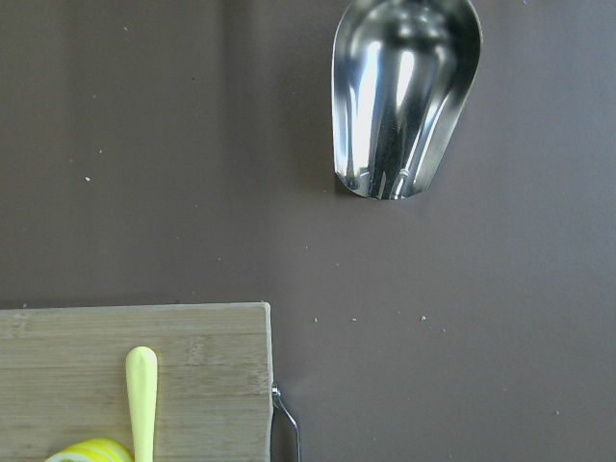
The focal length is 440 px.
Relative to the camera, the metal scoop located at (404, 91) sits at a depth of 12.3 inches.
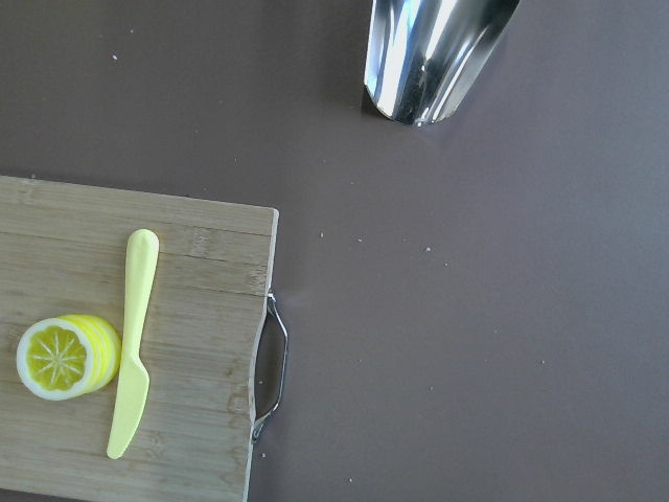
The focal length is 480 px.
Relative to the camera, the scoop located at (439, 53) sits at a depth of 13.4 inches.
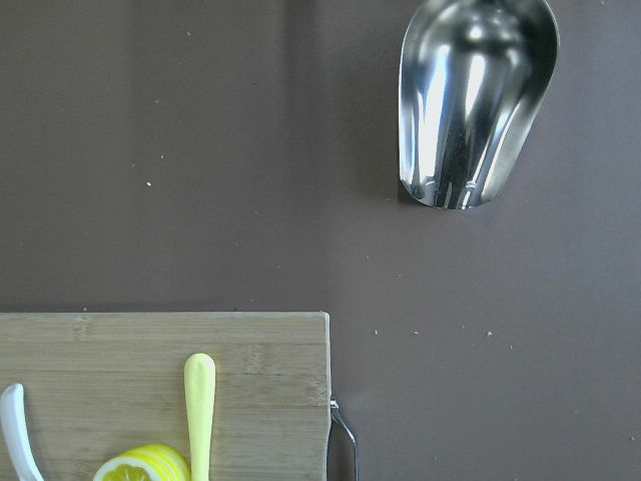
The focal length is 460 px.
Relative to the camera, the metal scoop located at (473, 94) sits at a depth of 12.3 inches.
